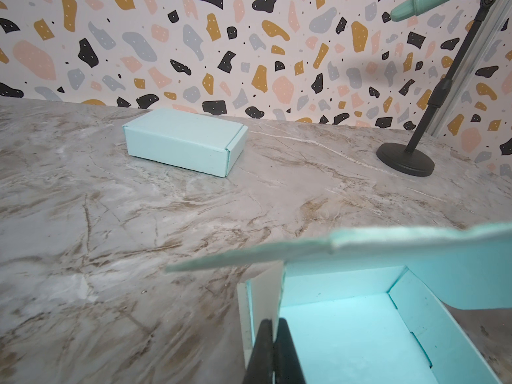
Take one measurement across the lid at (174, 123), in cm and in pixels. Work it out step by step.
True span ≈ 14.6 cm
Endpoints: (141, 116), (234, 136)
Span in pixels = √((234 - 141)² + (136 - 116)²) = 95 px
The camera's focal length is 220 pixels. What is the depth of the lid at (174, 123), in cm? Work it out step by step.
Distance from the camera = focal length × true span / span in pixels = 220 × 14.6 / 95 = 33.8 cm
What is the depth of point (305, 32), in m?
0.501
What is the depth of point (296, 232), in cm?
27.0
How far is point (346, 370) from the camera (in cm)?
16.8
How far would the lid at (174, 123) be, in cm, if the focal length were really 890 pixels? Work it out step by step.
Distance from the camera = focal length × true span / span in pixels = 890 × 14.6 / 95 = 136.8 cm
